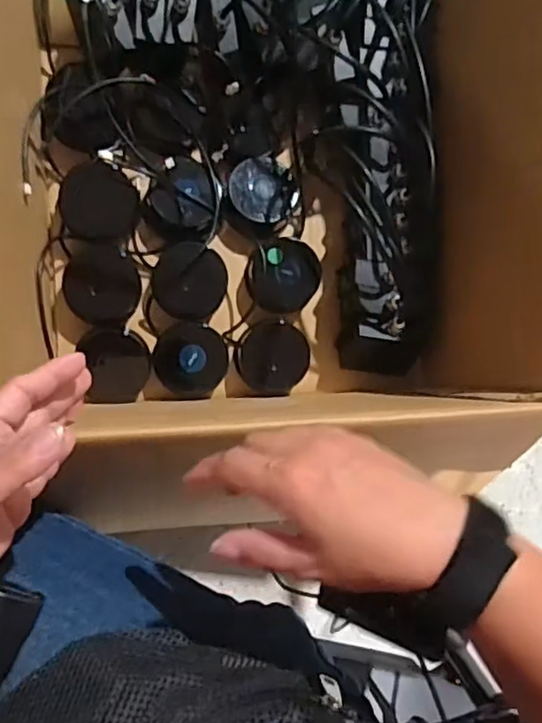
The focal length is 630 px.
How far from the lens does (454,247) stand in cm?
59.7

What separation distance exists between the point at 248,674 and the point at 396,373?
0.367 m

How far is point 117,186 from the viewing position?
60.3 centimetres

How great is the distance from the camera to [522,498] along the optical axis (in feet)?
3.466

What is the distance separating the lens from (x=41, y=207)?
1.905 ft

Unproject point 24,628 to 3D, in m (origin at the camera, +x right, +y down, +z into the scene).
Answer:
(-0.128, 0.139, 0.325)

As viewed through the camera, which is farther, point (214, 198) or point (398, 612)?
point (214, 198)

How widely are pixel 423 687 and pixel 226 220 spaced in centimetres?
47.6

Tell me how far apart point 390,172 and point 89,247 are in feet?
0.969

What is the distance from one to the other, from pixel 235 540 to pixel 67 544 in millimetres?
160

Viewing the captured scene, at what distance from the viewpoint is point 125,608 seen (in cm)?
39.7

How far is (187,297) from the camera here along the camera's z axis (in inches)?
24.67

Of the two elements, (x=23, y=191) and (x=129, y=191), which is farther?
(x=129, y=191)

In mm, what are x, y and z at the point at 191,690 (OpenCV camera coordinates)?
(-41, 169, 320)

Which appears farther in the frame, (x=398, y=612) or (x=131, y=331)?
(x=131, y=331)

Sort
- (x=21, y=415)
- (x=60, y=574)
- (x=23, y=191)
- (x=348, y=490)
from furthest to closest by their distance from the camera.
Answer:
(x=23, y=191)
(x=60, y=574)
(x=21, y=415)
(x=348, y=490)

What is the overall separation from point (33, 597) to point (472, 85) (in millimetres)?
527

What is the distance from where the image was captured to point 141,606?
40.2cm

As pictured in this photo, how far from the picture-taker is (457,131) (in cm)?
59.0

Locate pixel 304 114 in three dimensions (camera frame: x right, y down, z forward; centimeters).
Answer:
(3.4, -24.8, 64.7)

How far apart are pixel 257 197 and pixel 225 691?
0.446m

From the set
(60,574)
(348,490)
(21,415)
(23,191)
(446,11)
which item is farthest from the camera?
(446,11)

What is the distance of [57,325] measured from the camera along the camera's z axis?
60.6cm
